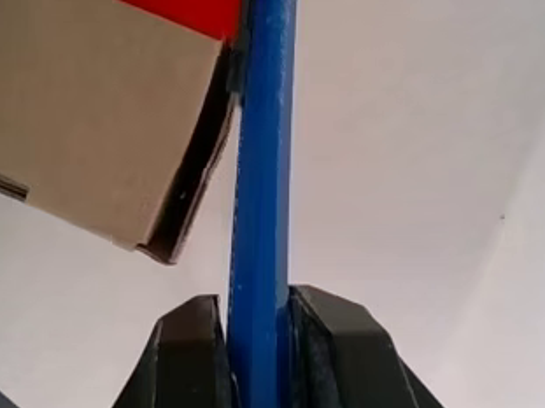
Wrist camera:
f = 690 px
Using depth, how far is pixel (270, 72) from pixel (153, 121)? approx 34 mm
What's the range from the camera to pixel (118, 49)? Depth: 124 mm.
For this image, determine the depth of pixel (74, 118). About 125 mm.
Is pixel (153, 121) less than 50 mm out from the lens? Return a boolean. false
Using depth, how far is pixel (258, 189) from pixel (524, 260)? My estimate is 139 mm.
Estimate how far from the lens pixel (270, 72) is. Around 99 mm.
